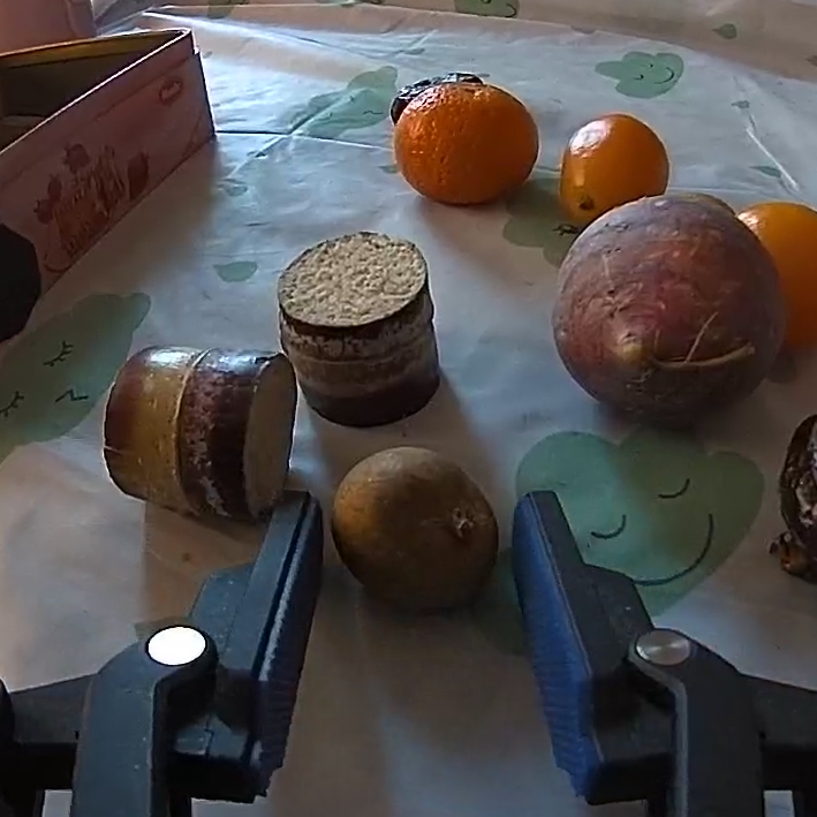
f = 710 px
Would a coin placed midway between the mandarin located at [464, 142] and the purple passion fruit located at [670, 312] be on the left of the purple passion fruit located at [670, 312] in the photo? Yes.
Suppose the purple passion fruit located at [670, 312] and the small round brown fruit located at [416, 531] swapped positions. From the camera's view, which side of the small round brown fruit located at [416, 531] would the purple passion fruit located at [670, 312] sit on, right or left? Left.
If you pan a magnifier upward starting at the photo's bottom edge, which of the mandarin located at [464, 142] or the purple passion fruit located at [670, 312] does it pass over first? The purple passion fruit.
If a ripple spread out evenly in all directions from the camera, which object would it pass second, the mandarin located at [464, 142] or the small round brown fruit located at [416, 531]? The mandarin.
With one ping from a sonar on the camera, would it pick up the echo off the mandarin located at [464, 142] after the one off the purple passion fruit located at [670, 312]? Yes.
